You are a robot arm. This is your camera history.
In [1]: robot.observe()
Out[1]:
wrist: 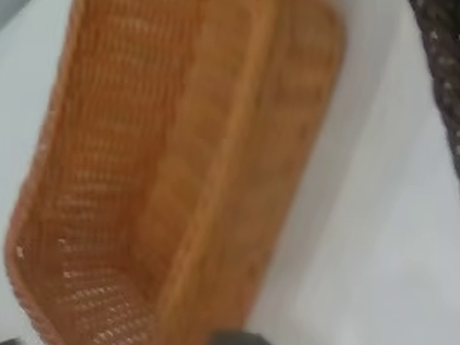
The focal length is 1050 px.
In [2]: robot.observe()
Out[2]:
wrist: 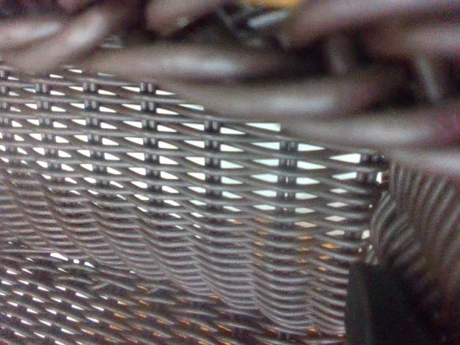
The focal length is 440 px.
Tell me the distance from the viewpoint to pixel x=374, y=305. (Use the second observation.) 9.9 cm
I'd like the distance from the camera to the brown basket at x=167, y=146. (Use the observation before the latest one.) 70.6 cm
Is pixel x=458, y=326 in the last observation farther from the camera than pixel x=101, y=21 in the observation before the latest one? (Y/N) N
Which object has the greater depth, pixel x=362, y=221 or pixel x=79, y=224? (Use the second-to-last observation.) Pixel x=79, y=224
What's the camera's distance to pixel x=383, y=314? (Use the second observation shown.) 9.6 cm
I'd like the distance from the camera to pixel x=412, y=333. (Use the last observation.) 8.8 cm
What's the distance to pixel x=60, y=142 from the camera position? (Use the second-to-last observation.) 67.4 cm
